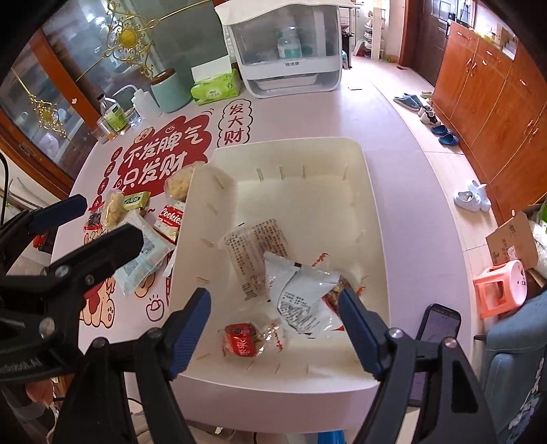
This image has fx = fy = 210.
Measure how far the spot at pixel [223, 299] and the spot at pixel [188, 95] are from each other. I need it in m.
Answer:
roughly 0.620 meters
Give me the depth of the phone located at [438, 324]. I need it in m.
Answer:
Around 0.212 meters.
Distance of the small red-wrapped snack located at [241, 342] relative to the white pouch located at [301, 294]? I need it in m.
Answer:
Roughly 0.105 meters in a straight line.
